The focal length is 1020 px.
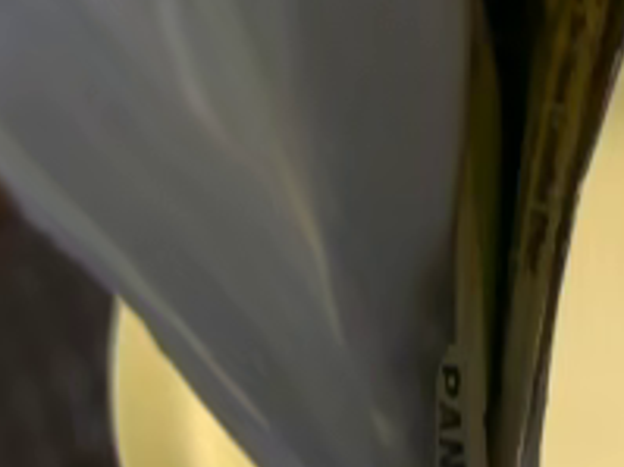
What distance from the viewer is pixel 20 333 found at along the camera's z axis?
31.4 cm

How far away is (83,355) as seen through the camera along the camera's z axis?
305 millimetres

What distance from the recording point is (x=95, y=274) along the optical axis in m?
0.29

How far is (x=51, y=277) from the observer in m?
0.31

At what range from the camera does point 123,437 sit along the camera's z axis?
10.91 inches

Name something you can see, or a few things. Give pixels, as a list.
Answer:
- yellow-green wrapper (547,89)

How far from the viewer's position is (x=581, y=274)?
0.24 meters

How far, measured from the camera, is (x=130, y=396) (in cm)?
27.7

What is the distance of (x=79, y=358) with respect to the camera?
0.30 metres
